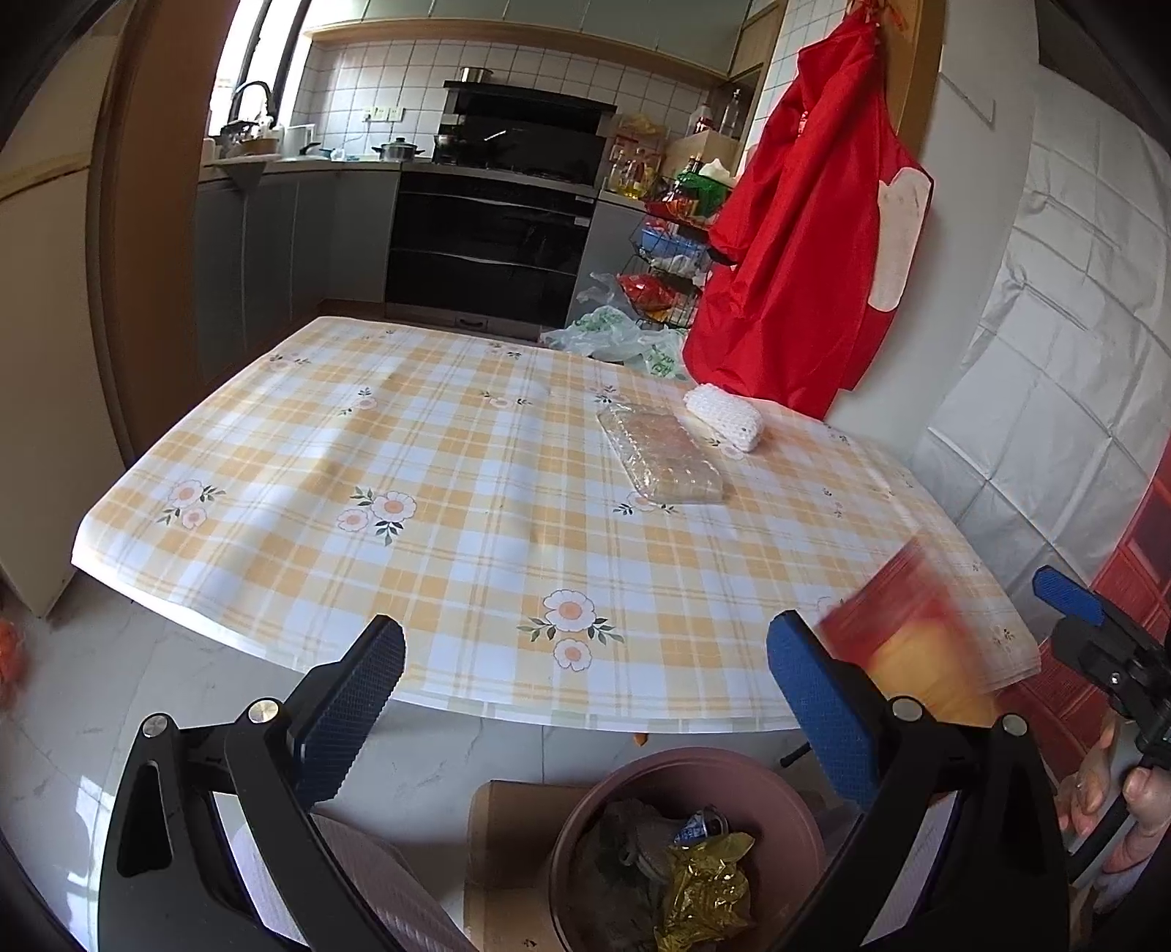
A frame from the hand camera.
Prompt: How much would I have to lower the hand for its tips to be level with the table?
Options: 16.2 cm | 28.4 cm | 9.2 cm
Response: 16.2 cm

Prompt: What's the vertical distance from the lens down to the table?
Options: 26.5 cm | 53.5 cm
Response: 26.5 cm

